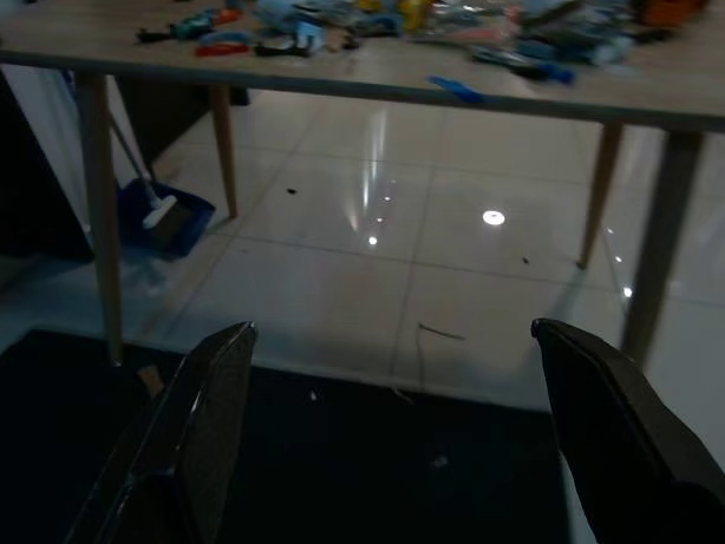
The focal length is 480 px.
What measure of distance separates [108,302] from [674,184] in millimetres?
1030

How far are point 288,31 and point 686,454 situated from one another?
71.4 cm

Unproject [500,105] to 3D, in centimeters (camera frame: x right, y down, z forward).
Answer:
(14.8, -18.0, 51.4)

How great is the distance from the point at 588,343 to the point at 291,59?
60.0 cm

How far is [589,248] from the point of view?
1.257 m

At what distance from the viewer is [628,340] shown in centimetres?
72.6

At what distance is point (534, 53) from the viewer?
0.583 metres

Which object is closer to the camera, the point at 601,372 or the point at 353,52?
the point at 601,372

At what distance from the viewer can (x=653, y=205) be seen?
2.130 ft

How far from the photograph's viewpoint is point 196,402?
0.078 metres

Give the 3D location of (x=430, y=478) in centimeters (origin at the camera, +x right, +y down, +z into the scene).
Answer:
(12.3, 37.6, 87.6)

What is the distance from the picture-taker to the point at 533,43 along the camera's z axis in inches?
23.31

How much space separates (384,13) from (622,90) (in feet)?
1.145

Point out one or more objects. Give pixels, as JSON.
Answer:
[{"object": "brush", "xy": [169, 215]}, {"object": "thin scrap", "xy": [441, 333]}]

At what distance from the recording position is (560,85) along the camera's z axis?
0.522m

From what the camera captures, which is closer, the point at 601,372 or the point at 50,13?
the point at 601,372

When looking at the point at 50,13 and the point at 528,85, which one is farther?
the point at 50,13

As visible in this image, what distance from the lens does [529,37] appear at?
601 millimetres
